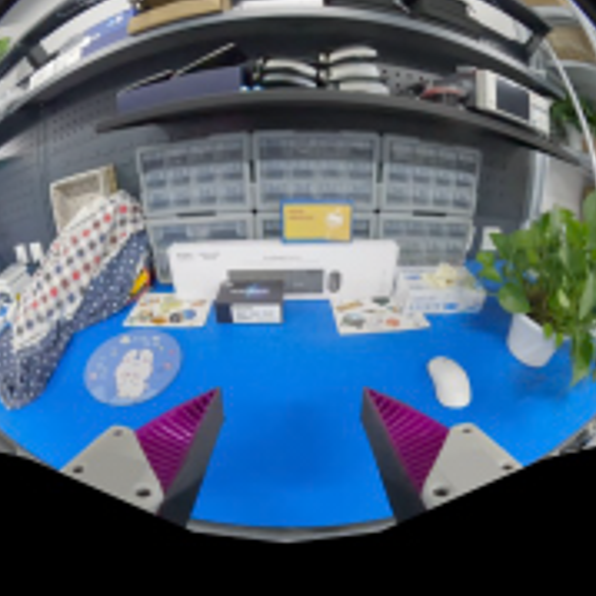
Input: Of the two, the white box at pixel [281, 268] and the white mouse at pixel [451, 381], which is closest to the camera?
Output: the white mouse
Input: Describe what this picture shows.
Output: A two-fingered gripper reaches over a blue desk holding boxes, a white mouse, a round mat, a patterned cloth and a potted plant, with clear storage drawers and shelves behind.
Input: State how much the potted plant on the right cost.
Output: The photo can't show what the plant cost.
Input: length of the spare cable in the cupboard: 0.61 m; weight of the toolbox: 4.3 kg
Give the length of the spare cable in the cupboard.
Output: 0.61 m
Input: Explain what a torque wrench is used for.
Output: A torque wrench is used to tighten a bolt or nut to a specific torque.
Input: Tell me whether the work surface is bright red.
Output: No, it's blue.
